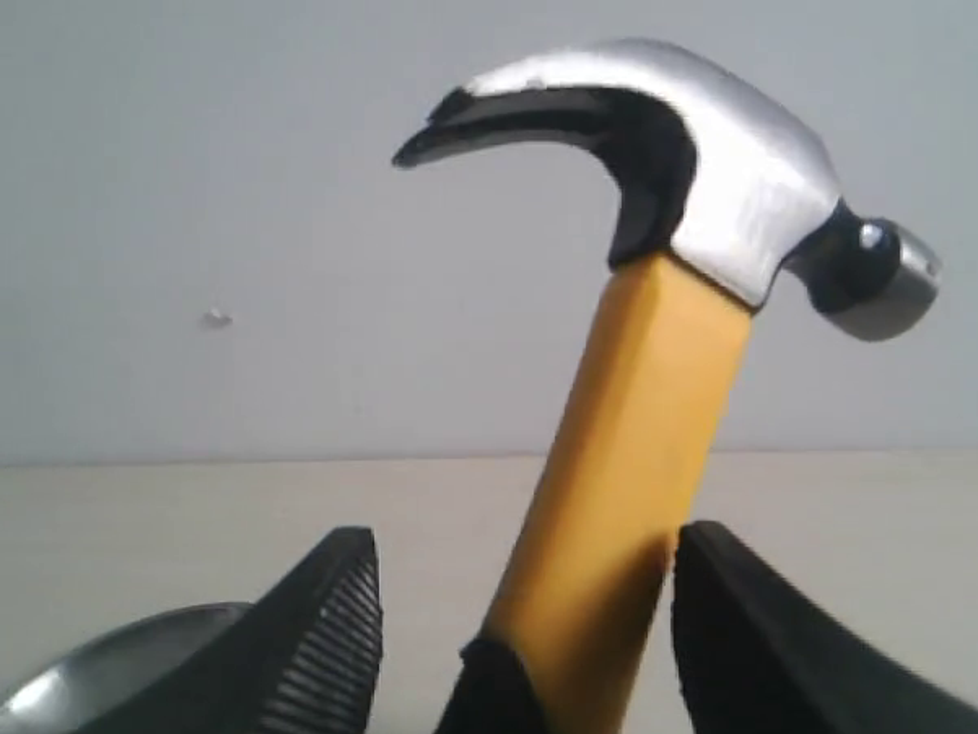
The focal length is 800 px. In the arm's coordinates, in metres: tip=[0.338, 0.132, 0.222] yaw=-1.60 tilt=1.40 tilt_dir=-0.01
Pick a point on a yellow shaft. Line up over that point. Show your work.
Yellow shaft: pixel (635, 423)
Spot straight below the gripper: (528, 584)
Gap right in the image ≈ 0.018 m
Gap up in the image ≈ 0.007 m
Image right, in the arm's axes = (cos(yaw), sin(yaw)) = (cos(-1.60), sin(-1.60)) = (-0.029, -1.000)
Image up, in the arm's axes = (-sin(yaw), cos(yaw)) = (1.000, -0.029)
Move = gap right × image right + gap up × image up = 0.018 × (-0.029, -1.000) + 0.007 × (1.000, -0.029) = (0.006, -0.018) m
Target = tip + move = (0.338, 0.132) + (0.006, -0.018) = (0.344, 0.114) m
Distance to move = √(0.006² + (-0.018)²) = 0.019 m
Lined up already (within 0.02 m)? 0.019 < 0.02, so yes
